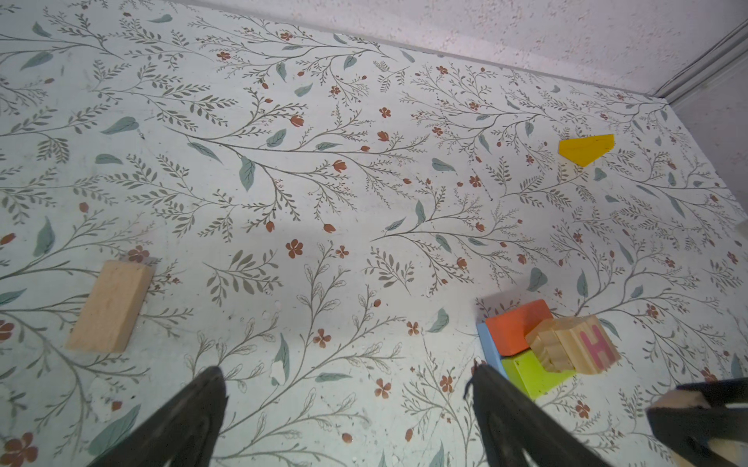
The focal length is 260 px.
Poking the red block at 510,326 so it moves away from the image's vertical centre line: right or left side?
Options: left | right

left

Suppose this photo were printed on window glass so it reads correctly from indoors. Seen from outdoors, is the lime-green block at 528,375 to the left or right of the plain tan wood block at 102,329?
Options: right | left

left

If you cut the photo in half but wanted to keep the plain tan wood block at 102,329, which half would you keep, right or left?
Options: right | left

left

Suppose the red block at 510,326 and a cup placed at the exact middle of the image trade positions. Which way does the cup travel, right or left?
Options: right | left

right

